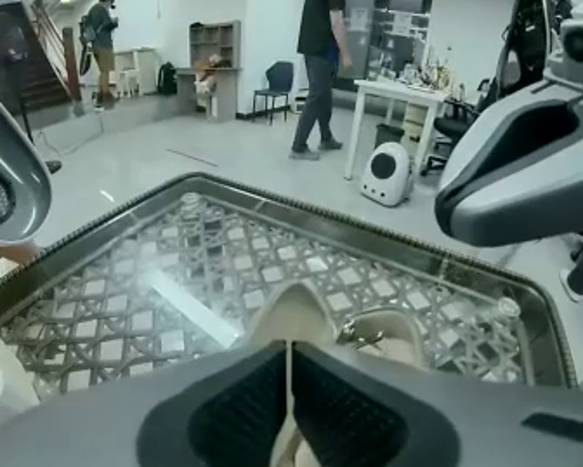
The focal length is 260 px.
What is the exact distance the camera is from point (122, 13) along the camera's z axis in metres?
3.12

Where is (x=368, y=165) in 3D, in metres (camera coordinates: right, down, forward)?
(0.526, -0.455, 1.692)

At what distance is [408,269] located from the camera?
32.3cm

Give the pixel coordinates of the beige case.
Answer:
[299, 315]

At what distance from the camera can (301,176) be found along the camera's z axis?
2.05 meters

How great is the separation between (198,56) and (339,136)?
7.433 ft

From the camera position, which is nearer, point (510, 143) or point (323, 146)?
point (510, 143)

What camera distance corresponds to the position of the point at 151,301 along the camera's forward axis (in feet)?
0.80

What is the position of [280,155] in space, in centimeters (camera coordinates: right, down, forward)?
(-10.5, -73.5, 237.2)

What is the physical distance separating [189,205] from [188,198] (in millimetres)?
16

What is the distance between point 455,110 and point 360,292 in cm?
286.6

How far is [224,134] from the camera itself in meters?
2.79

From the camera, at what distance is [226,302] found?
10.23 inches

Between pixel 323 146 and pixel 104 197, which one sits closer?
pixel 104 197

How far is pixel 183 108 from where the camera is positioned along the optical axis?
3387mm

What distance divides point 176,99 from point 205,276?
392.8cm

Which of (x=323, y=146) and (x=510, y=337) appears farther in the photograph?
(x=323, y=146)

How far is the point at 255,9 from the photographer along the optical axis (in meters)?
2.58
